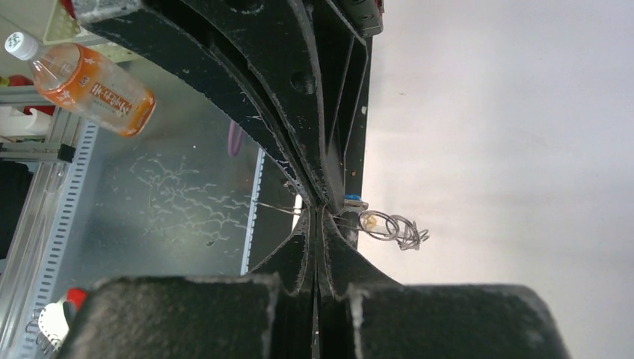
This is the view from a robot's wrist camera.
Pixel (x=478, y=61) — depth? 47.1cm
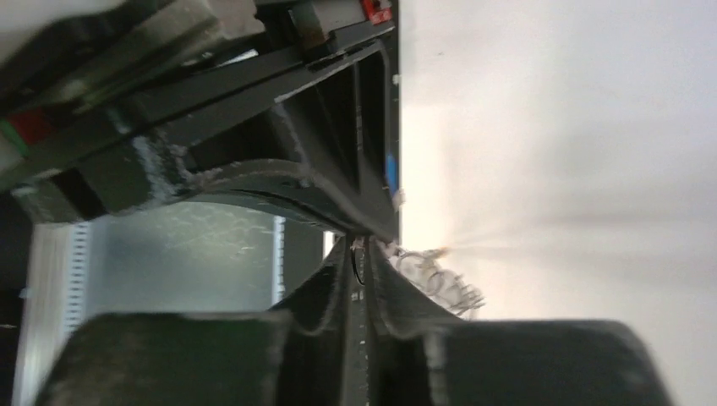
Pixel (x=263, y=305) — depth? 46.9cm
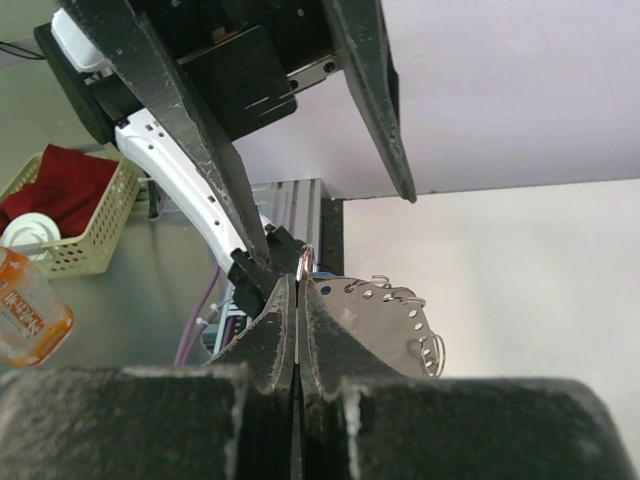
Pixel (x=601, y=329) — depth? 50.7cm
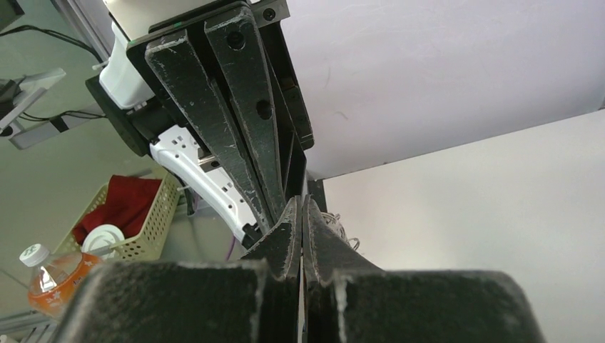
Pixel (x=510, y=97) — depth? 68.9cm
